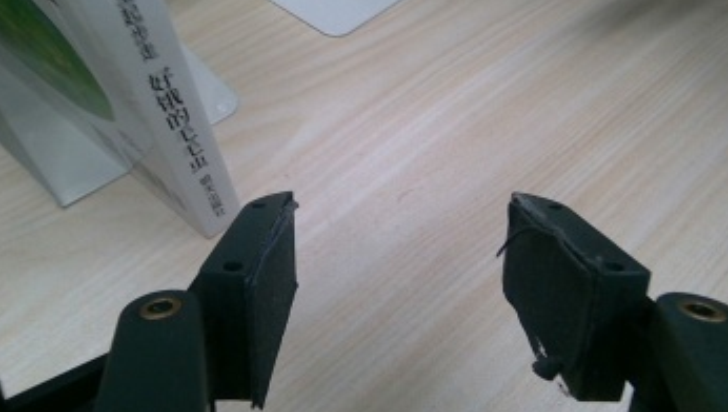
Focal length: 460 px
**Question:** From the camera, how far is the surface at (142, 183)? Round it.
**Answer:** 18 cm

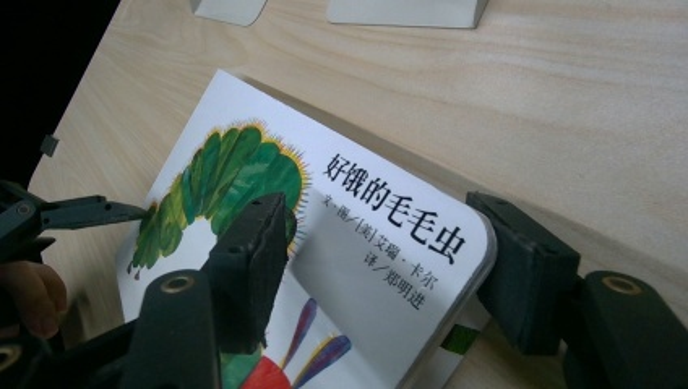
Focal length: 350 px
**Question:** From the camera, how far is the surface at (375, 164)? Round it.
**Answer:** 10 cm

